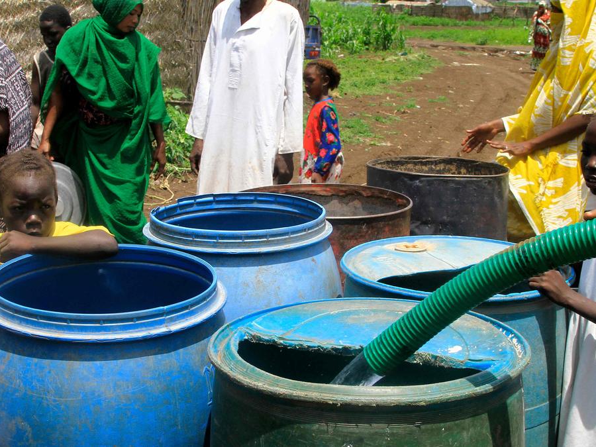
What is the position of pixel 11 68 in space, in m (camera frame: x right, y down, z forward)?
(-1.31, -0.71, 3.48)

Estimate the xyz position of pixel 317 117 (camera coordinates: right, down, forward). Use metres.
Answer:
(0.14, -0.75, 5.35)

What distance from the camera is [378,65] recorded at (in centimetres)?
1766

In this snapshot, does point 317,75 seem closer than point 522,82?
Yes

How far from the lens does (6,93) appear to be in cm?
343

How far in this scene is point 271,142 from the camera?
432 centimetres

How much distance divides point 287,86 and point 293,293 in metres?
2.12

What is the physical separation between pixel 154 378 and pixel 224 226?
4.27ft

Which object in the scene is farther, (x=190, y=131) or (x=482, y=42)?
(x=482, y=42)

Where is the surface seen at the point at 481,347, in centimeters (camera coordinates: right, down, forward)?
(46, 31, 189)

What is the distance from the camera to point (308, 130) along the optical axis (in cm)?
544

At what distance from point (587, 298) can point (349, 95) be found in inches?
435

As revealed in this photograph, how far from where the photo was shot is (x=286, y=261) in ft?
8.12

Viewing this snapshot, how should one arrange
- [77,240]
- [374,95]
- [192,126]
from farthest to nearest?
[374,95] → [192,126] → [77,240]

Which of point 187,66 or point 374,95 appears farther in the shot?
point 374,95

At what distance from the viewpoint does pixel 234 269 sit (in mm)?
2430

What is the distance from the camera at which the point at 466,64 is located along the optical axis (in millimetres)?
19426

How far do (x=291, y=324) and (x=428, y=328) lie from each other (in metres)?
0.46

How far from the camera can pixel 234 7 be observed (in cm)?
423

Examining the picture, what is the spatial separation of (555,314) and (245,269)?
39.0 inches

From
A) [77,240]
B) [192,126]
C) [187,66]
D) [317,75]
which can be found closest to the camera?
[77,240]

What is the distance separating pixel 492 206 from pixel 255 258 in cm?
148

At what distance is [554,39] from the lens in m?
3.66
